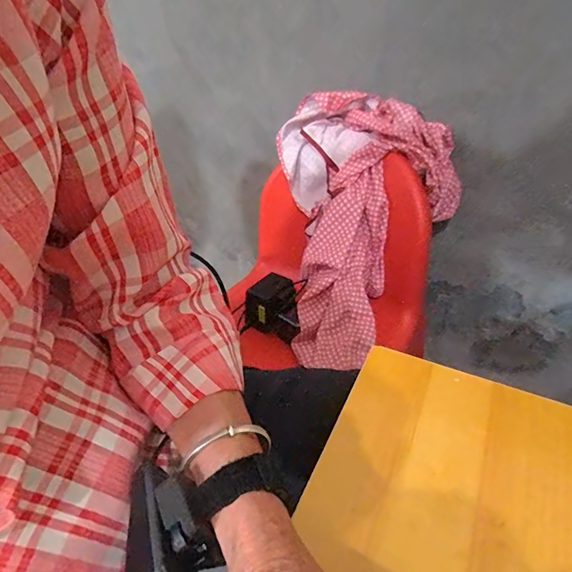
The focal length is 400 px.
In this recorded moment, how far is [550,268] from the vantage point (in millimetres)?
679

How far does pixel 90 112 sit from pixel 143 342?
14.4 cm

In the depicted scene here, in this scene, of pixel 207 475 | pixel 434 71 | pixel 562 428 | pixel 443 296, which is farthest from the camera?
pixel 443 296

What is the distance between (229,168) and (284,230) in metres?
0.244

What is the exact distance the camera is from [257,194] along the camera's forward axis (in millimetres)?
893

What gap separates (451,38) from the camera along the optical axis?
2.061 feet

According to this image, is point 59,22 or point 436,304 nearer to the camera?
point 59,22

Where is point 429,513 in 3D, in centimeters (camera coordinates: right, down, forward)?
(9.0, 14.2, 25.0)

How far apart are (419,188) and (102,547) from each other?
1.860 ft

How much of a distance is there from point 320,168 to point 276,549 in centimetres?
57.3

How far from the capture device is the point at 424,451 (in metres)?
0.283

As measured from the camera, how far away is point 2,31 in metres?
0.148

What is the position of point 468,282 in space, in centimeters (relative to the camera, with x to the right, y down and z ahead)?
(35.4, -0.8, 77.2)

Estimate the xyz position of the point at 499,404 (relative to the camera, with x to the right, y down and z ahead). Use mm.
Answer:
(165, 92, 308)

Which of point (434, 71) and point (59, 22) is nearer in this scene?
point (59, 22)

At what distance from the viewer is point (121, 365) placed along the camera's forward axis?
274 millimetres

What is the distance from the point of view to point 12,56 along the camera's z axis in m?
0.152

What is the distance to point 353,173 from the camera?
0.631 m

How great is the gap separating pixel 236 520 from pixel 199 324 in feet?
0.410

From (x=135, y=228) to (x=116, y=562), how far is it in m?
0.198

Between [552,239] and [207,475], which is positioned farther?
[552,239]

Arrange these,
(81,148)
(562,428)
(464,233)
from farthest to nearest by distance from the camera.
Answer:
(464,233) > (562,428) > (81,148)

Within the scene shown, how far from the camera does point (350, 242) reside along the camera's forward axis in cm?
61.3
